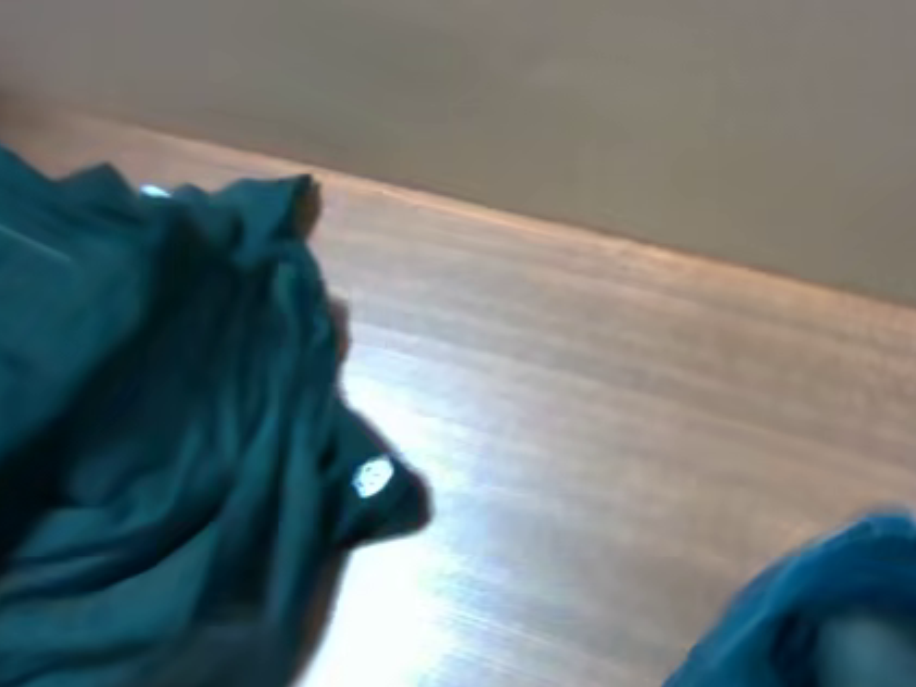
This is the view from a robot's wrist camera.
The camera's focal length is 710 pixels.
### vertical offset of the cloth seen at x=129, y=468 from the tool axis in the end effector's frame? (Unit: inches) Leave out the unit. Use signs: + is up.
-4.1

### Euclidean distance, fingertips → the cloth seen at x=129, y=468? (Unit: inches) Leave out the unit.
12.0

